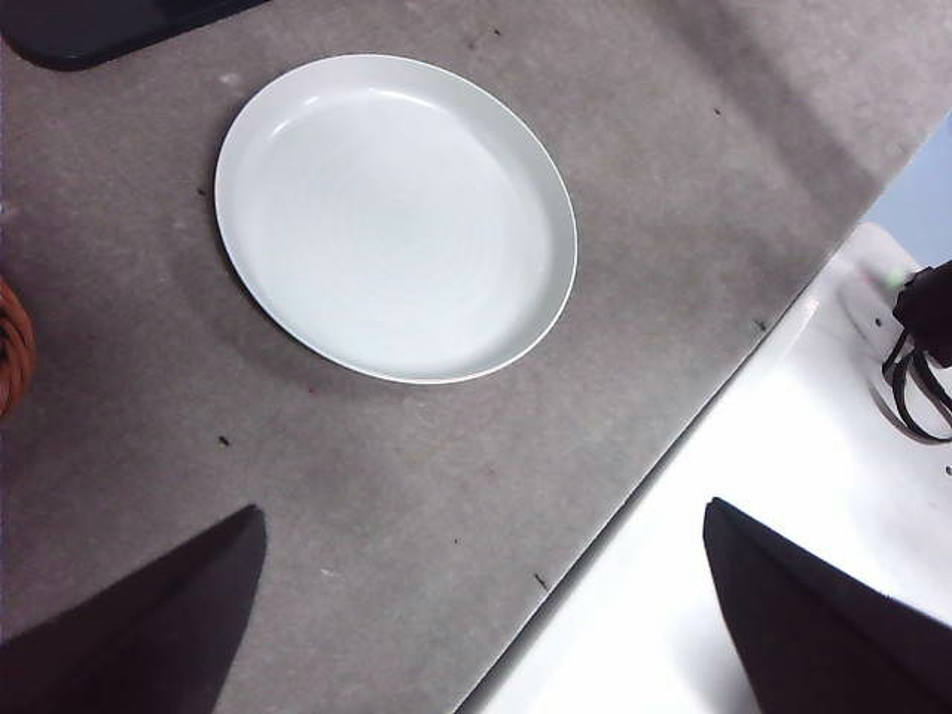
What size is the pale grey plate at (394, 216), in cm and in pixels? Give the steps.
True size ≈ 18.9 cm
Opposite edges: (226, 134), (564, 303)
Apparent size = √((564 − 226)² + (303 − 134)²) = 378 px
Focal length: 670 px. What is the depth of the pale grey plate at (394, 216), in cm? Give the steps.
Depth = focal length × true size / apparent size = 670 × 18.9 / 378 = 33.5 cm
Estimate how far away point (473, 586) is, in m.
0.31
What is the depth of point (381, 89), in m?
0.38
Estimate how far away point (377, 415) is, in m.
0.32
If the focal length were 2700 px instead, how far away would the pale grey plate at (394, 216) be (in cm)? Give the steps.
Depth = focal length × true size / apparent size = 2700 × 18.9 / 378 = 135.0 cm
